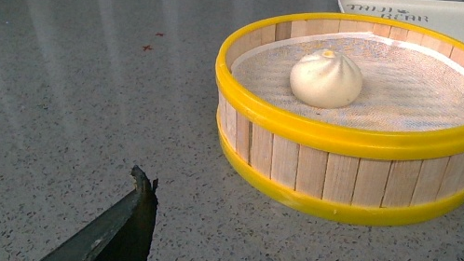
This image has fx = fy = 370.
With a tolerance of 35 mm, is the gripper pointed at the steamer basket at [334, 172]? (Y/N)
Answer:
N
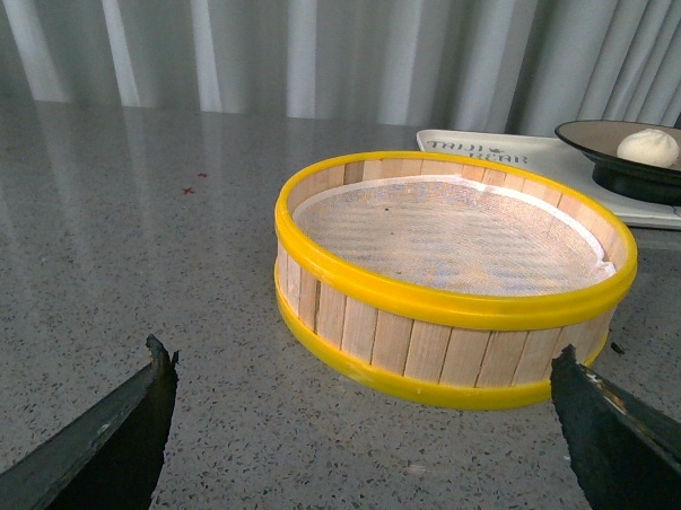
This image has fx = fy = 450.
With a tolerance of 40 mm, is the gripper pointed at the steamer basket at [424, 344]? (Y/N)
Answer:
N
